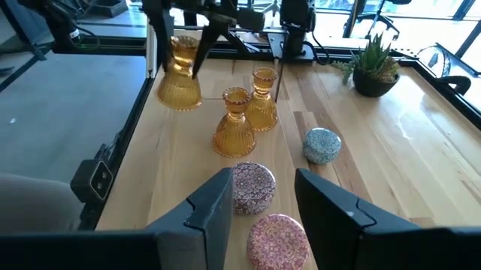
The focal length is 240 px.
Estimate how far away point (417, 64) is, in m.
0.708
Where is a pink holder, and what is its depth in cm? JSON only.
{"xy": [278, 236], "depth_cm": 24.8}
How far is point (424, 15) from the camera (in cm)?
359.0
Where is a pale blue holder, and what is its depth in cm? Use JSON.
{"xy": [323, 145], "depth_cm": 40.7}
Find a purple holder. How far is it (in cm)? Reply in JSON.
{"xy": [252, 187], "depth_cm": 28.6}
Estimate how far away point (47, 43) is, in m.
2.548
